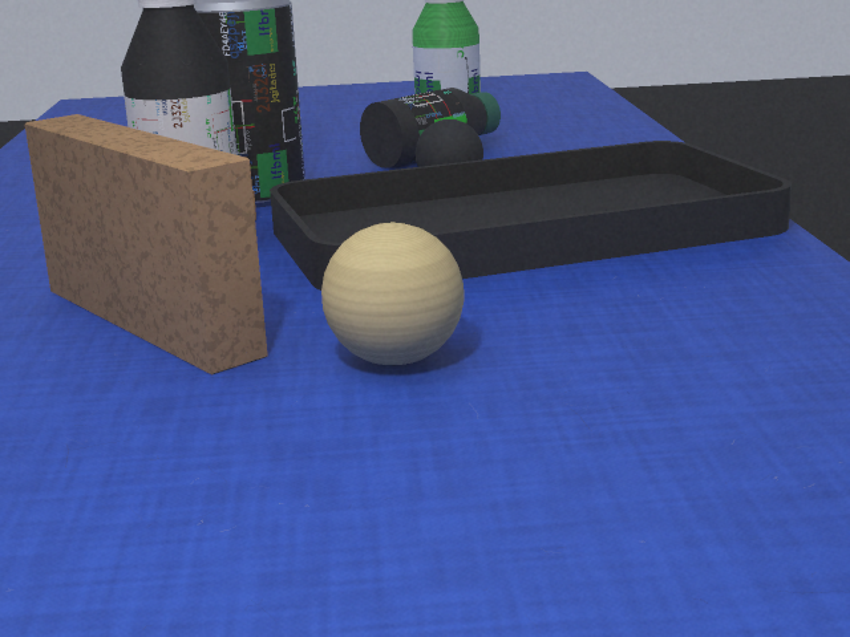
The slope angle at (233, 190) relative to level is 90°.
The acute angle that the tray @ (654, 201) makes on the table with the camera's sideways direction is 18°.
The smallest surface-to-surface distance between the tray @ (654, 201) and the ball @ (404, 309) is 6.1 cm.
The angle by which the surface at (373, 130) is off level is 90°.
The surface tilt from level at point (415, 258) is 45°.
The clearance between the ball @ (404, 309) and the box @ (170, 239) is 2.6 cm.
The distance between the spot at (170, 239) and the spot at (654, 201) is 31.9 cm.
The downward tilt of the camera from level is 20°.
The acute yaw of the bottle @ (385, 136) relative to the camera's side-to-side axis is 42°.
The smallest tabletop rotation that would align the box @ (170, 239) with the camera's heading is 40°.
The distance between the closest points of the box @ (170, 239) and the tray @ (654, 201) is 6.7 cm.
